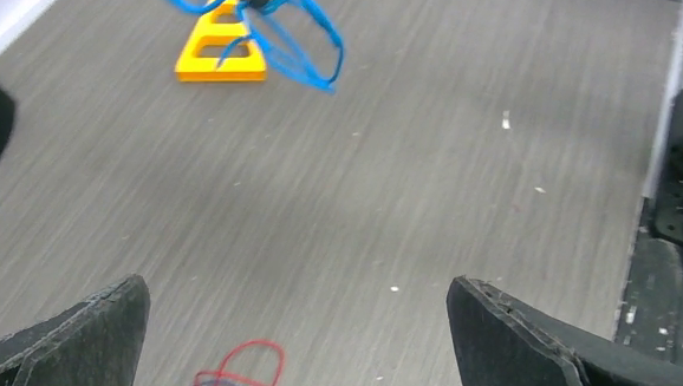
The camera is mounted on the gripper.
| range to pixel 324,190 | 50.7 cm |
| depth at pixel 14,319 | 42.0 cm |
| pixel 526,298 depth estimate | 46.3 cm |
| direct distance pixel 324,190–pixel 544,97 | 27.6 cm |
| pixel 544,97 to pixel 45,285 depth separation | 14.9 cm |
